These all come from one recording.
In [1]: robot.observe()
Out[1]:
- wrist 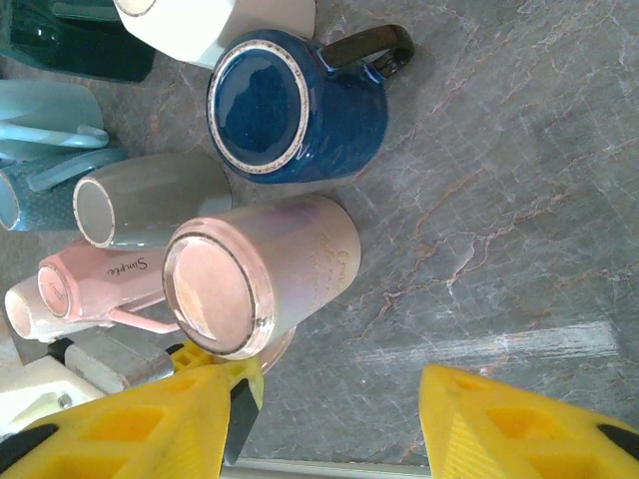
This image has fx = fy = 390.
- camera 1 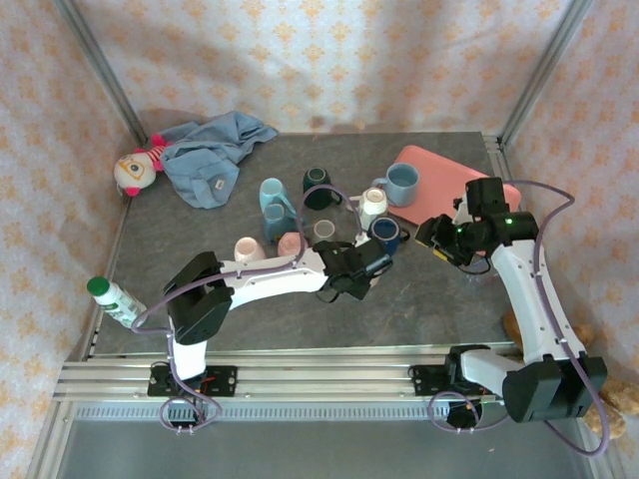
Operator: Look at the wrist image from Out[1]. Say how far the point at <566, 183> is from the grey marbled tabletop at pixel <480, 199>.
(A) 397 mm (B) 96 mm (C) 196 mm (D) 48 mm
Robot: D
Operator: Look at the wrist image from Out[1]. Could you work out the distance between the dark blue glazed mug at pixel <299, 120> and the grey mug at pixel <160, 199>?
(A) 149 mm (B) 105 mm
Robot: A
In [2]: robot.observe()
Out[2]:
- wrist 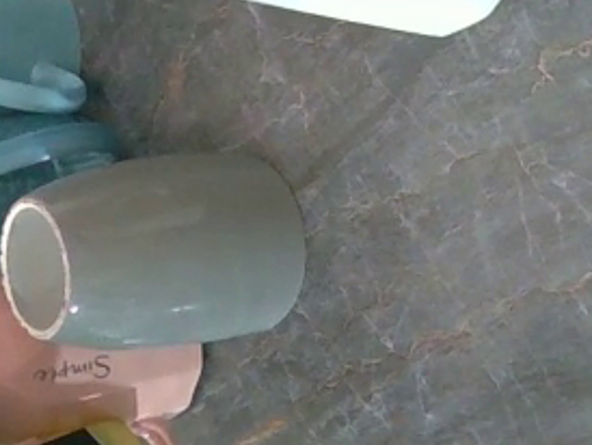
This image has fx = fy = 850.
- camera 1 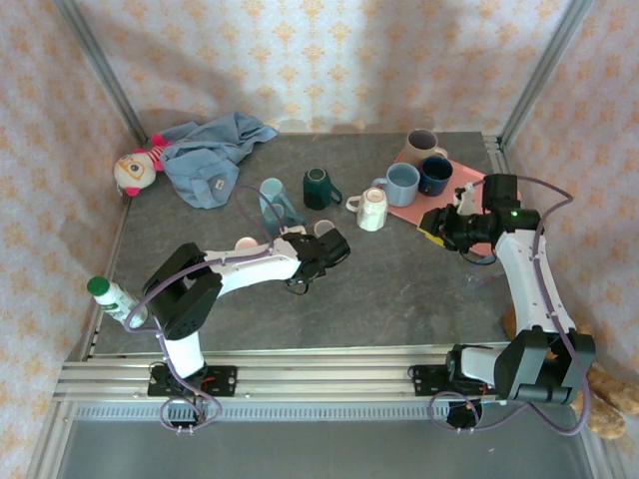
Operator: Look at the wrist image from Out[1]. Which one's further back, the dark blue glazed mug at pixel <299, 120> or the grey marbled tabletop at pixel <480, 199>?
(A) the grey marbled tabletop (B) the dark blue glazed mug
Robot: A
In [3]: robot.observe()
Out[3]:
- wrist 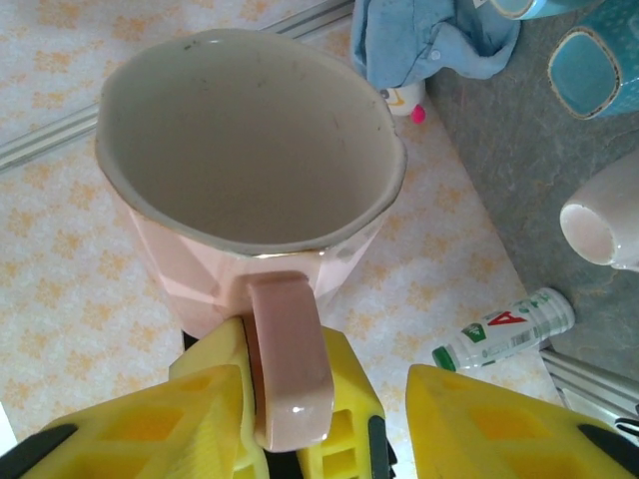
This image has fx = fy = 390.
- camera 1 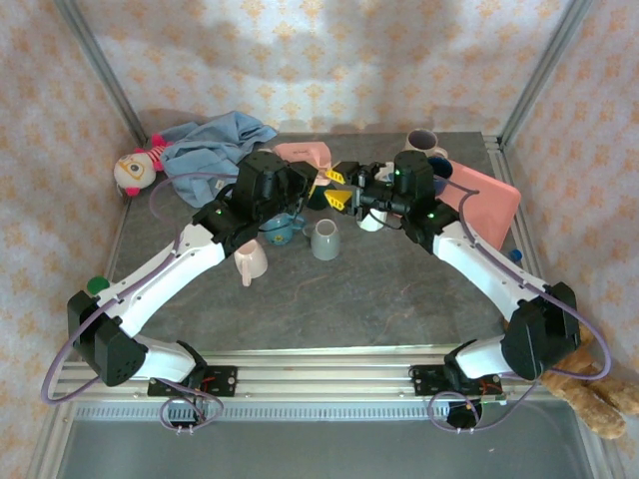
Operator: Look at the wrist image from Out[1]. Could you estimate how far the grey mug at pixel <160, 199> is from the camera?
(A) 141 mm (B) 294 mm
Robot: B
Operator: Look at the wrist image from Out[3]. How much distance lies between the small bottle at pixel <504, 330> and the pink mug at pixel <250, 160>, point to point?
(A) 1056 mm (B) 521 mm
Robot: B
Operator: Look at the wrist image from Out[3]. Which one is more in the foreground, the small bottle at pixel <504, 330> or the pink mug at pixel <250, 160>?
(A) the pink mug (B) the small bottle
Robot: A
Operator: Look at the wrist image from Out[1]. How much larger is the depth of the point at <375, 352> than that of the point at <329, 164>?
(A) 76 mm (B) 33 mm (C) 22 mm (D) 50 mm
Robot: A
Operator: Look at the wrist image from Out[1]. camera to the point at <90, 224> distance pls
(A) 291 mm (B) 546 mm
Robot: A
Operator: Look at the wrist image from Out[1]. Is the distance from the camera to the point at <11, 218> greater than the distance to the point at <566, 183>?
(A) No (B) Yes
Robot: B
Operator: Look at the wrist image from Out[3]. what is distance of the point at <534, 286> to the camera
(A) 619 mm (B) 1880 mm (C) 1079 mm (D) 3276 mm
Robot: A
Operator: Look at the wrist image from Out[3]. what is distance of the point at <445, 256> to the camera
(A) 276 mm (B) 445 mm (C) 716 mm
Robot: C
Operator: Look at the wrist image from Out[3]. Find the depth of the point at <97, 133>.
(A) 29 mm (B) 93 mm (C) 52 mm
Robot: B
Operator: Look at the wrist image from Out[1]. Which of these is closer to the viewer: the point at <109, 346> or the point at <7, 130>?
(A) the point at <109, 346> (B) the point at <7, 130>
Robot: A
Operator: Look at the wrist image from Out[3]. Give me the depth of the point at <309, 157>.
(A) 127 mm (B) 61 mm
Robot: A
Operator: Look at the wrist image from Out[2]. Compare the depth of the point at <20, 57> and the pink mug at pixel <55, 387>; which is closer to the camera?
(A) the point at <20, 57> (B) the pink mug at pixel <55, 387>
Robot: B
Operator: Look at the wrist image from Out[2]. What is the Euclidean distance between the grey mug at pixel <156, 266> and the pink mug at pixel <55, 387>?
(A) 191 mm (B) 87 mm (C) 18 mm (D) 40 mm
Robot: B
